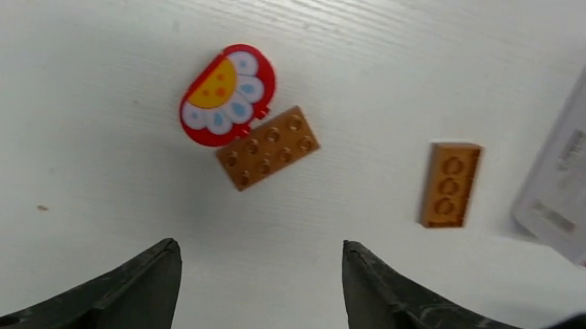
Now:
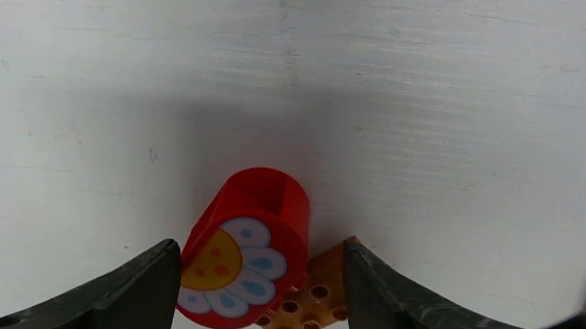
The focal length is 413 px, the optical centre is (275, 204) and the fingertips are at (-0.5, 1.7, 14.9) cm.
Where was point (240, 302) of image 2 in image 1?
[225, 121]
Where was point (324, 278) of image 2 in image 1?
[276, 126]
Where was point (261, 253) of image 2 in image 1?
[248, 80]
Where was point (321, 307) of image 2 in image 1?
[272, 150]
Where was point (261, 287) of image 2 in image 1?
[243, 108]
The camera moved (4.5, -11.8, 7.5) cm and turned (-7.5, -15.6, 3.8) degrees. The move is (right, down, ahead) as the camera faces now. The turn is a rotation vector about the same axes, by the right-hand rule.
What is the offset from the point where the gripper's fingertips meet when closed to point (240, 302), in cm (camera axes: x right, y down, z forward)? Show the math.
Same point in image 1: (225, 121)
Lens distortion: small
Without the rotation = (225, 121) rotated by (7.5, 15.6, -3.8) degrees = (331, 62)
Parallax in y = 62 - 302 = -240 px
Pixels from centre = 62 - 204 = -142 px
Depth = (focal length * move down - pixels from centre * move ahead) / parallax = (413 * (-11.8) - (-142) * 7.5) / (-240) = (-4873.4 - (-1065)) / (-240) = -3808.4 / (-240) = 15.9 cm
Right of the camera = (x - centre x) * depth / focal length = (240 - 275) * 15.9 / 413 = -1.3 cm
Down from the camera = (y - centre y) * depth / focal length = (302 - 204) * 15.9 / 413 = 3.8 cm
Offset = (right, down, depth) - fingertips = (-1.3, 3.8, 15.9) - (-0.5, 1.7, 14.9) = (-0.8, 2.1, 1.0) cm
Between the fingers? no
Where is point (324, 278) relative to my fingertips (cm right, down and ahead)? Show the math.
Same point in image 1: (276, 126)
Lens distortion: small
Without the rotation = (276, 126) rotated by (7.5, 15.6, -3.8) degrees = (386, 60)
Parallax in y = 60 - 278 = -218 px
Pixels from centre = 60 - 204 = -144 px
Depth = (focal length * move down - pixels from centre * move ahead) / parallax = (413 * (-11.8) - (-144) * 7.5) / (-218) = (-4873.4 - (-1080)) / (-218) = -3793.4 / (-218) = 17.4 cm
Right of the camera = (x - centre x) * depth / focal length = (324 - 275) * 17.4 / 413 = 2.1 cm
Down from the camera = (y - centre y) * depth / focal length = (278 - 204) * 17.4 / 413 = 3.1 cm
Offset = (right, down, depth) - fingertips = (2.1, 3.1, 17.4) - (-0.5, 1.7, 14.9) = (2.6, 1.4, 2.5) cm
Between the fingers? no
